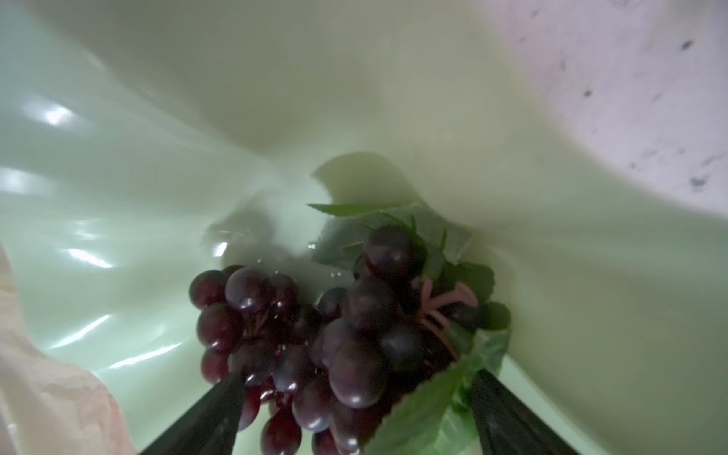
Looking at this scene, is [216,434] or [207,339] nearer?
[216,434]

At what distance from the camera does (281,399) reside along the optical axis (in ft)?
0.378

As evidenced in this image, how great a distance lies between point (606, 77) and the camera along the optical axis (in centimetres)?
7.2

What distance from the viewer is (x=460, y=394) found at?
0.278 ft

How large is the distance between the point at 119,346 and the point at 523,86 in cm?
21.2

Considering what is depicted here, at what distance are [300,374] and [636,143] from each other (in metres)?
0.136

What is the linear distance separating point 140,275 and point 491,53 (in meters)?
0.166

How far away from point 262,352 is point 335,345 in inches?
1.55

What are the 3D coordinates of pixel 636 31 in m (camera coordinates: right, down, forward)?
(0.073, -0.051, 0.067)

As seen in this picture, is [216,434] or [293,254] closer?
[216,434]

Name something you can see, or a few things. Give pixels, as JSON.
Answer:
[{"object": "leaf", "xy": [417, 417]}]

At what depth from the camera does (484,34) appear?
2.94 inches

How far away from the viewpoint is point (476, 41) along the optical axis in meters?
0.076

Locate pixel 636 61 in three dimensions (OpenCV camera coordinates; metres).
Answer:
(0.075, -0.046, 0.069)

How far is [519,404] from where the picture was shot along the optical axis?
74 millimetres

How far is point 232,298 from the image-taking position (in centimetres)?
11.1

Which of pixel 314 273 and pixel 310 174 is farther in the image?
pixel 314 273

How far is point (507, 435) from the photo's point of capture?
2.78 inches
